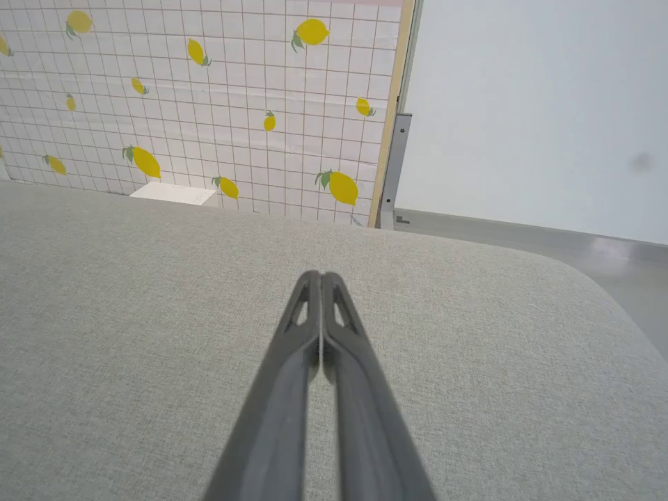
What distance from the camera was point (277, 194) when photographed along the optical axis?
0.898 metres

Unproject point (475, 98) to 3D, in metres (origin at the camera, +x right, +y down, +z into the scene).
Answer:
(0.341, -0.368, 0.853)

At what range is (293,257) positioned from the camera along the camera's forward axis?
362 mm

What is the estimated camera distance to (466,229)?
3.440 ft

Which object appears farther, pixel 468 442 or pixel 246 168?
pixel 246 168

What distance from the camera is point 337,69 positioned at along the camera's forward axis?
28.15 inches

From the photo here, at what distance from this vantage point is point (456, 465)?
0.220 metres

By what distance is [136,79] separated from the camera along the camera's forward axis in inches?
30.88

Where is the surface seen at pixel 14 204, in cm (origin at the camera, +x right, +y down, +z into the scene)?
(-40.9, -5.8, 40.0)

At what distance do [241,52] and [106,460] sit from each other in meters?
0.771

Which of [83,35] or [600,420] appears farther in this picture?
[83,35]

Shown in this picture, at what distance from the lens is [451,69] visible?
82.4 centimetres

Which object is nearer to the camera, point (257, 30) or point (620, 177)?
point (257, 30)

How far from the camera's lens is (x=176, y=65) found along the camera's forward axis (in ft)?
2.473

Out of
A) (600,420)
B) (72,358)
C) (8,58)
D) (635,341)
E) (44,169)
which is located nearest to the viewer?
(72,358)

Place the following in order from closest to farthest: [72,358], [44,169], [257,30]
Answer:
1. [72,358]
2. [257,30]
3. [44,169]

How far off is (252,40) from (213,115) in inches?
7.72

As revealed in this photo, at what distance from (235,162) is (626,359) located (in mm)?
819

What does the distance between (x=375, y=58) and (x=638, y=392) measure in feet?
2.184

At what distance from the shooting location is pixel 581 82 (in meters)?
0.805

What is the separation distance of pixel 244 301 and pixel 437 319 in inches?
6.82

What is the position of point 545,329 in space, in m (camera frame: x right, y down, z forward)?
(0.196, 0.074, 0.334)

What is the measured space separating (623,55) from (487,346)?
85.0 cm
